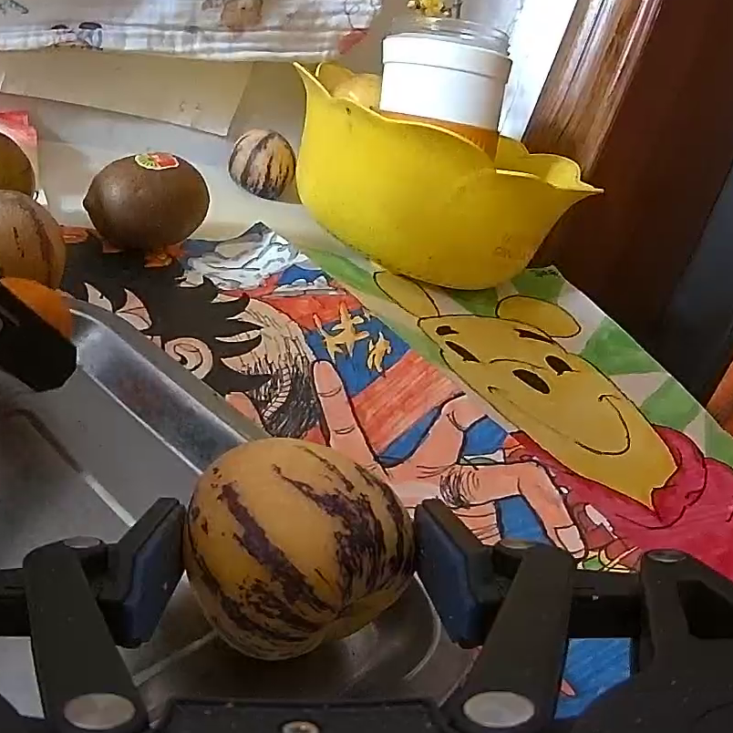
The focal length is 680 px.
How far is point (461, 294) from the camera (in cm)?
44.2
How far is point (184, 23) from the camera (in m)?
0.42
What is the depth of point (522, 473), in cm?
21.7
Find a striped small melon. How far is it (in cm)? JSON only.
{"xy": [294, 547], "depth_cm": 12.0}
